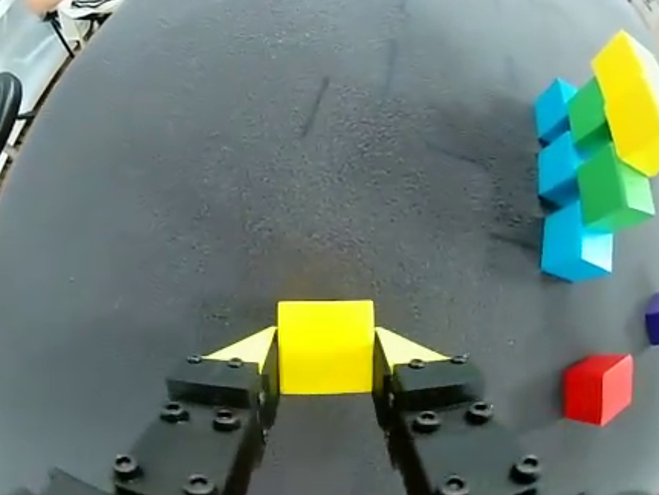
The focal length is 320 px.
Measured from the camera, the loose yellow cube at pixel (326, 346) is 10.3 cm away.
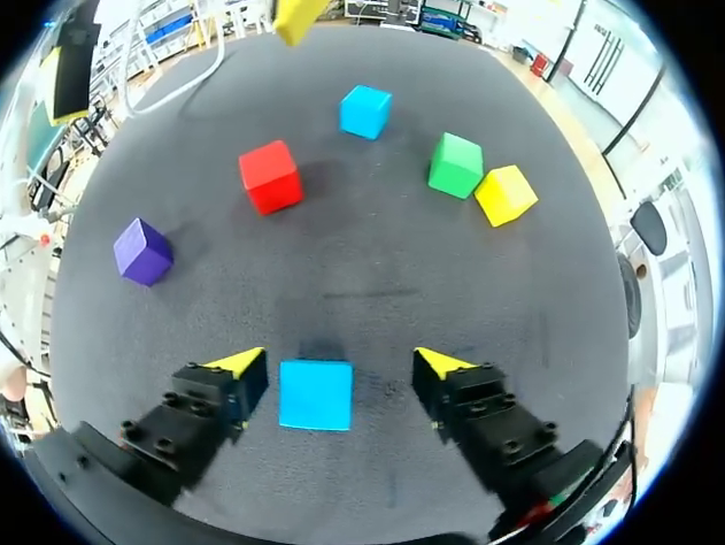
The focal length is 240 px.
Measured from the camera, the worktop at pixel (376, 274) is 13.9 cm away.
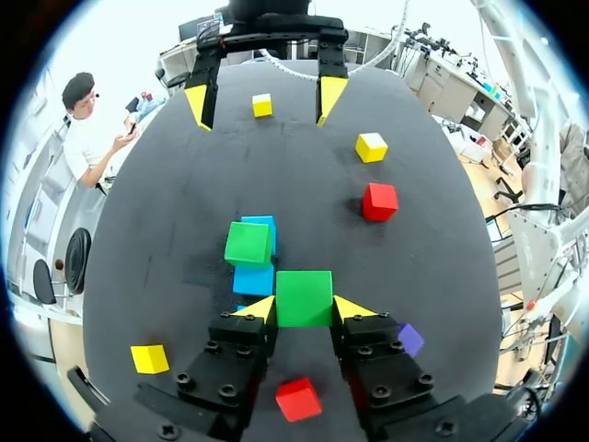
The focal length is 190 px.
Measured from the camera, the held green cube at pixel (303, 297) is 10.1 cm away.
